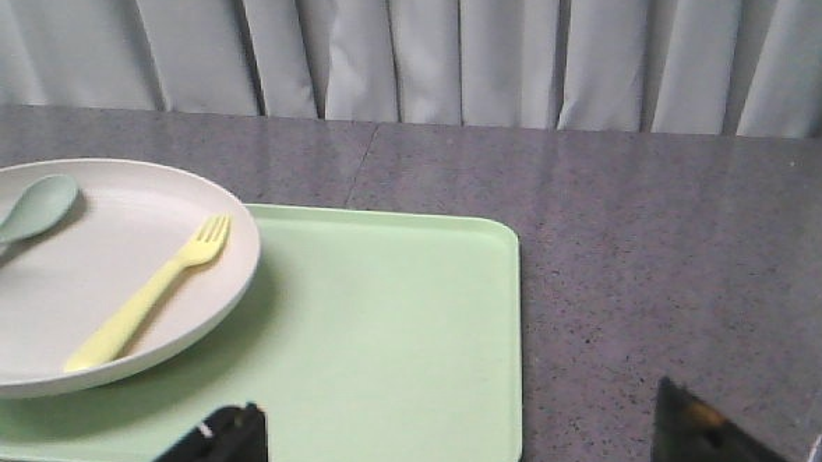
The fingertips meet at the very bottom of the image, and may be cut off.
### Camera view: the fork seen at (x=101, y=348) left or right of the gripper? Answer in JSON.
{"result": "left"}

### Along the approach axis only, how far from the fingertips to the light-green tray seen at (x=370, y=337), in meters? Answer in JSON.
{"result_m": 0.29}

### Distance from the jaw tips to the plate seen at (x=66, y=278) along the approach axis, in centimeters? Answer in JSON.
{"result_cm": 34}

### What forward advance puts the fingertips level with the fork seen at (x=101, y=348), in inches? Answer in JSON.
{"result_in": 11}

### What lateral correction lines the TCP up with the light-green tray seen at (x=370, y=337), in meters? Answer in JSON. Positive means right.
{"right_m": -0.05}

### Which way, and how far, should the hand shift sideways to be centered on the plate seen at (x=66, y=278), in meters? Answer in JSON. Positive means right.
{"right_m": -0.26}

